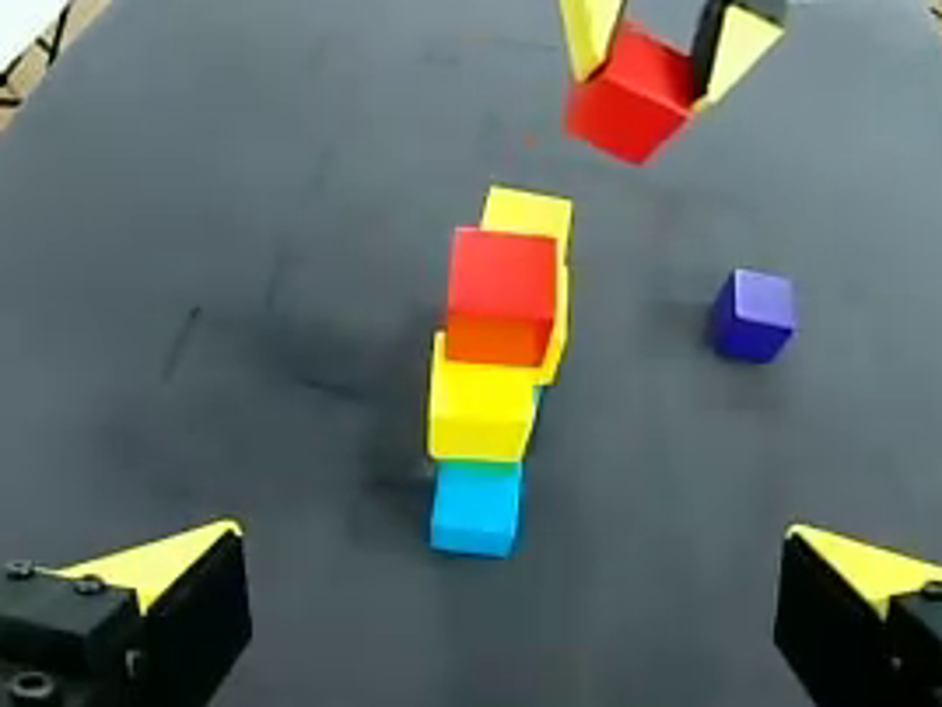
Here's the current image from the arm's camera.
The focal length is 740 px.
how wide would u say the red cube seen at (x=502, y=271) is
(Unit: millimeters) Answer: approximately 29 millimeters
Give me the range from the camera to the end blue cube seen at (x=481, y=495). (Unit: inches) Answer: approximately 10.1 inches
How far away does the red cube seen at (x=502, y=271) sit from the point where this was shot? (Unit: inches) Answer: approximately 8.3 inches
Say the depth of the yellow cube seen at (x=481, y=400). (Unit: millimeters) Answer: approximately 216 millimeters
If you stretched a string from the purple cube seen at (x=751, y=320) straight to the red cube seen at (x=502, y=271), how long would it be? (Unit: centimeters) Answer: approximately 15.9 centimeters
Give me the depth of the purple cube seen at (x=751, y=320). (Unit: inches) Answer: approximately 12.7 inches
